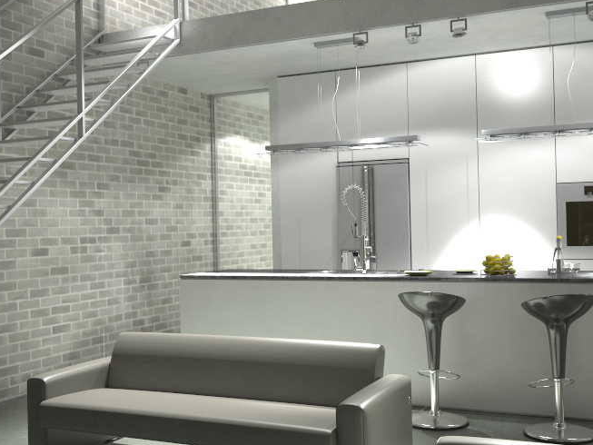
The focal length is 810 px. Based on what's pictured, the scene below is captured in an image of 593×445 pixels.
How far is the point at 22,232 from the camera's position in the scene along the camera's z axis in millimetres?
6732

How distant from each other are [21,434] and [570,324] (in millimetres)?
3862

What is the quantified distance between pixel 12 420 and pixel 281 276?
234 centimetres

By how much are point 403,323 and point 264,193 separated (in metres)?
3.67

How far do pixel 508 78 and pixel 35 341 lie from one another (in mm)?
4943

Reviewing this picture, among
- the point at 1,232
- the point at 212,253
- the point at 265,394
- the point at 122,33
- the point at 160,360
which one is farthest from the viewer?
the point at 212,253

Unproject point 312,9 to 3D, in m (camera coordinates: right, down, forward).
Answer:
(0.14, -1.81, 6.88)

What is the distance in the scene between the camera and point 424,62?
8022 millimetres

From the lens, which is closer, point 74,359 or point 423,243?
point 74,359

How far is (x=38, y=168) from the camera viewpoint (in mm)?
6932

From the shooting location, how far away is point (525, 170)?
7.65 meters

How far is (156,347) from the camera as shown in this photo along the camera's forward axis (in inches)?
200

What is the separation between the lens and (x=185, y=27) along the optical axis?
738 cm

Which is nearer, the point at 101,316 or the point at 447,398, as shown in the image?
the point at 447,398

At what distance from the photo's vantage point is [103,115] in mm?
6320

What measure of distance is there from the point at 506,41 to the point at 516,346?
2.95 meters

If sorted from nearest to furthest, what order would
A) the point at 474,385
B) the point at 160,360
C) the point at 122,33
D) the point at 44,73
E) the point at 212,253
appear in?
the point at 160,360
the point at 474,385
the point at 44,73
the point at 122,33
the point at 212,253

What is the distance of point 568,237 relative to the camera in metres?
7.50

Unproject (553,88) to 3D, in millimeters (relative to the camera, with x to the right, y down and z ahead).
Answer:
(2357, -1232, 7545)

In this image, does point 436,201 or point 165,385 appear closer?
point 165,385

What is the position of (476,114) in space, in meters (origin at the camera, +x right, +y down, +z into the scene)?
(1.72, -1.03, 7.83)

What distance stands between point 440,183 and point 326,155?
124 cm

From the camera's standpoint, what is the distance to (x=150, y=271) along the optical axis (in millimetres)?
8484
